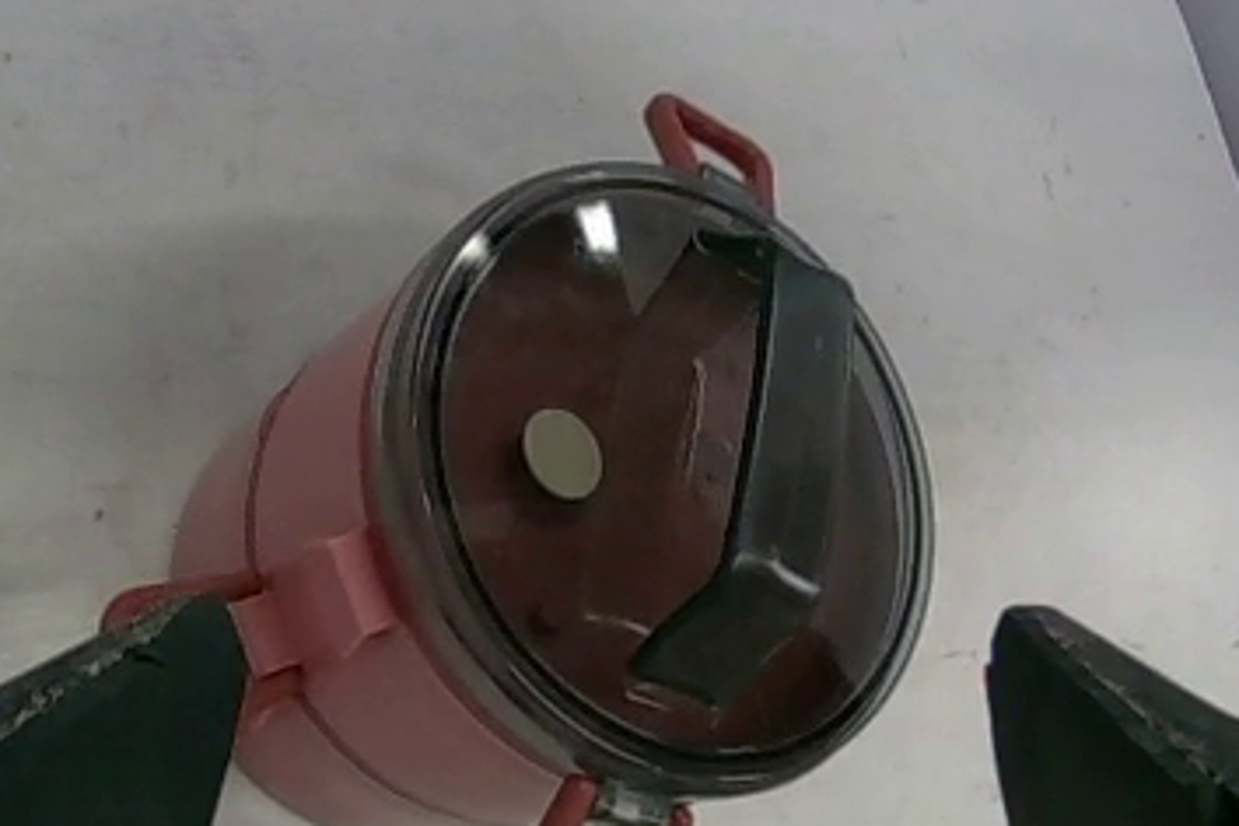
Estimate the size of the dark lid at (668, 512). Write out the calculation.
Physical size ~ 13.8 cm
Opposite edges: (518, 189), (790, 772)
Apparent size = sqrt((790 - 518)**2 + (772 - 189)**2) = 643 px
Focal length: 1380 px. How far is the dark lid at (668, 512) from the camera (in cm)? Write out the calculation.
Depth = focal length * physical size / apparent size = 1380 * 13.8 / 643 = 29.6 cm
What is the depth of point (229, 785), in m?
0.375
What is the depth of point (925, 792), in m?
0.521
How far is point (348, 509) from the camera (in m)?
0.282
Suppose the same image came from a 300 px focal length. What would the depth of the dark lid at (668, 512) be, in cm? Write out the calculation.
Depth = focal length * physical size / apparent size = 300 * 13.8 / 643 = 6.4 cm
